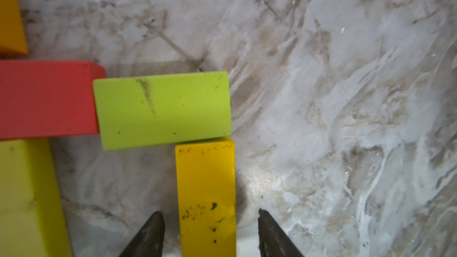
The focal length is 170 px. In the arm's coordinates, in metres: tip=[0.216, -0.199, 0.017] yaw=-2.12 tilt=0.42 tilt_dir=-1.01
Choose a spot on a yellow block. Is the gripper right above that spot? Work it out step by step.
Yellow block: pixel (204, 159)
Where the gripper would land: (211, 219)
Error right in the image: about -0.005 m
Error up in the image: about 0.035 m
Image right, in the arm's axes = (cos(yaw), sin(yaw)) = (cos(-2.12), sin(-2.12)) = (-0.522, -0.853)
Image up, in the arm's axes = (-sin(yaw), cos(yaw)) = (0.853, -0.522)
Move = error right * image right + error up * image up = -0.005 * (-0.522, -0.853) + 0.035 * (0.853, -0.522) = (0.032, -0.014) m
New position = tip + move = (0.216, -0.199) + (0.032, -0.014) = (0.248, -0.213) m
Distance to move = sqrt(0.032^2 + (-0.014)^2) = 0.035 m
Lined up (within 0.02 m)? 0.035 >= 0.02, so no
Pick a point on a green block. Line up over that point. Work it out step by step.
Green block: pixel (164, 108)
Where the gripper would land: (211, 219)
Error right in the image: about -0.022 m
Error up in the image: about 0.058 m
Image right, in the arm's axes = (cos(yaw), sin(yaw)) = (cos(-2.12), sin(-2.12)) = (-0.522, -0.853)
Image up, in the arm's axes = (-sin(yaw), cos(yaw)) = (0.853, -0.522)
Move = error right * image right + error up * image up = -0.022 * (-0.522, -0.853) + 0.058 * (0.853, -0.522) = (0.061, -0.012) m
New position = tip + move = (0.216, -0.199) + (0.061, -0.012) = (0.277, -0.211) m
Distance to move = sqrt(0.061^2 + (-0.012)^2) = 0.062 m
Lined up to begin with (within 0.02 m)? 0.062 >= 0.02, so no
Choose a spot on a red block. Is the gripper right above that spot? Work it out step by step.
Red block: pixel (32, 98)
Where the gripper would land: (211, 219)
Error right in the image: about -0.076 m
Error up in the image: about 0.063 m
Image right, in the arm's axes = (cos(yaw), sin(yaw)) = (cos(-2.12), sin(-2.12)) = (-0.522, -0.853)
Image up, in the arm's axes = (-sin(yaw), cos(yaw)) = (0.853, -0.522)
Move = error right * image right + error up * image up = -0.076 * (-0.522, -0.853) + 0.063 * (0.853, -0.522) = (0.093, 0.032) m
New position = tip + move = (0.216, -0.199) + (0.093, 0.032) = (0.309, -0.167) m
Distance to move = sqrt(0.093^2 + 0.032^2) = 0.098 m
Lined up (within 0.02 m)? 0.098 >= 0.02, so no
